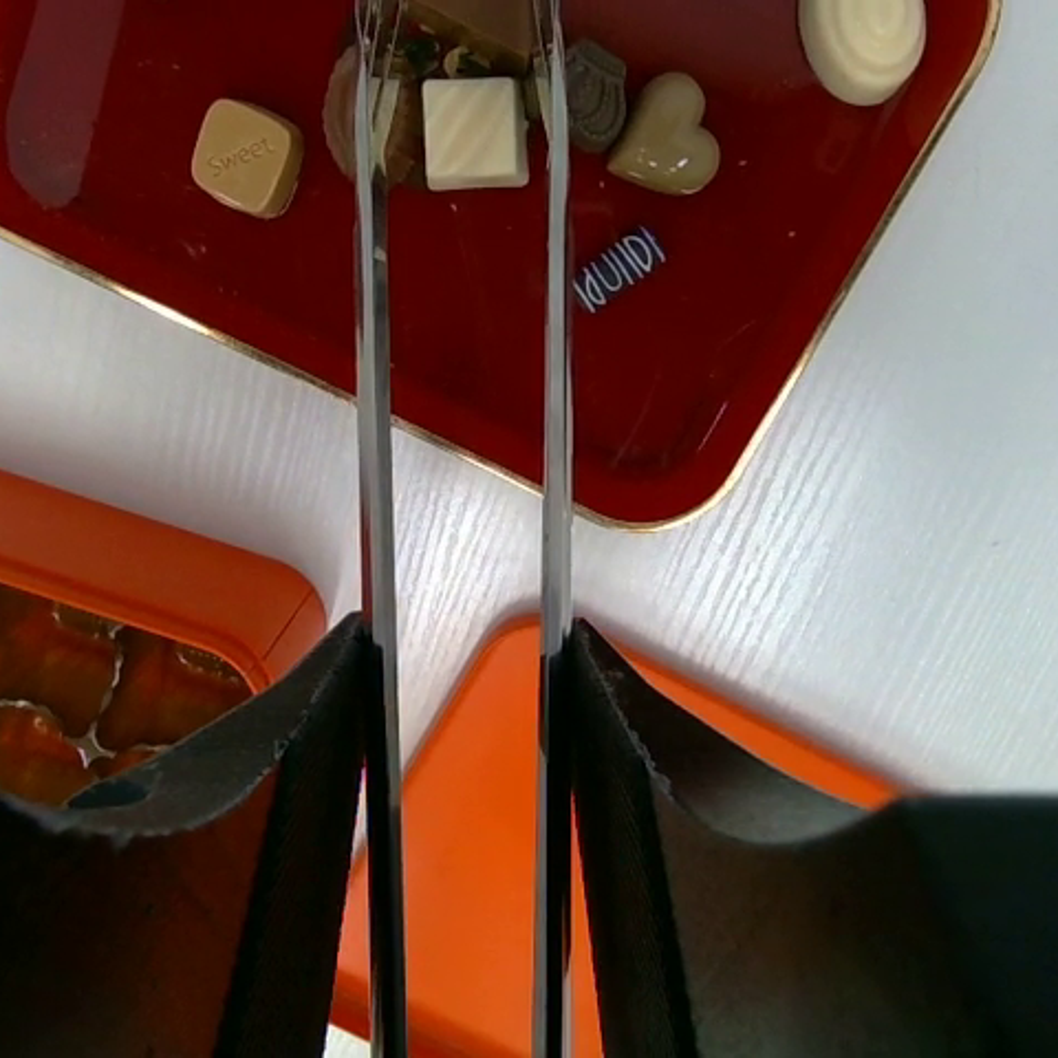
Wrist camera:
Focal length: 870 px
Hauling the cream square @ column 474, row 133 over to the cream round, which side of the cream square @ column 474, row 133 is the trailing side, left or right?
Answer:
left
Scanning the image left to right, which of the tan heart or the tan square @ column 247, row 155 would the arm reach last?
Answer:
the tan heart
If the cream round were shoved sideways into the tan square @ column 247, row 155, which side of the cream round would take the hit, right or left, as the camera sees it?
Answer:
left
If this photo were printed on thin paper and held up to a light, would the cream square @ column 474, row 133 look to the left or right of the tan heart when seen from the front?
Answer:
left
